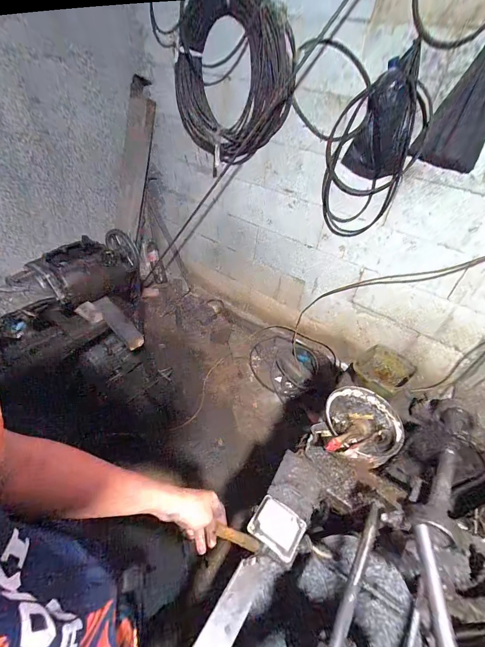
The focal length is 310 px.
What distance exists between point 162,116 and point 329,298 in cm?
116.9

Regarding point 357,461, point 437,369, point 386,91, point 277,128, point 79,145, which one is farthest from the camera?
point 79,145

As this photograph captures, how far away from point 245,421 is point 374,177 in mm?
1193

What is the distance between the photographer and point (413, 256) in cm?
123.5

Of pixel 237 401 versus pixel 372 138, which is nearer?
pixel 372 138

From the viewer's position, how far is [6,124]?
1.387 m

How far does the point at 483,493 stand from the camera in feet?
2.454

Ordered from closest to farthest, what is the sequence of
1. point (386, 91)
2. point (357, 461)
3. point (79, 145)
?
point (357, 461)
point (386, 91)
point (79, 145)

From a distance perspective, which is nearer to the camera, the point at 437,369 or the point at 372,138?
the point at 372,138

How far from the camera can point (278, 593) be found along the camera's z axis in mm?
763

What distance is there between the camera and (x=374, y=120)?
1044 mm

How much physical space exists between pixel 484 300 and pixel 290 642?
1256 mm

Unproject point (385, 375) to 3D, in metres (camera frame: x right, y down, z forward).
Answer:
(0.412, 0.150, 0.885)

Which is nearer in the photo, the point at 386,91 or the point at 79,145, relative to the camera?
the point at 386,91

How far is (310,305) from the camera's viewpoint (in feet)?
5.458

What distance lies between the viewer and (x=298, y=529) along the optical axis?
1.790 ft

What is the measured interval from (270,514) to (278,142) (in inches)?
51.57

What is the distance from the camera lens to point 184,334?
1.931 meters

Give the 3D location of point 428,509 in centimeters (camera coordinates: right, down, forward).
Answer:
(34.6, 34.6, 57.2)

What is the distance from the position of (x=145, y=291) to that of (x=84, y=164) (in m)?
0.882

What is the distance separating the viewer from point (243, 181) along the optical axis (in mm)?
1429

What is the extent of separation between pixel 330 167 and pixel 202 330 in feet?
3.766

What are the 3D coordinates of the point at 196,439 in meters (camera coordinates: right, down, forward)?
(-0.220, 0.557, 1.470)
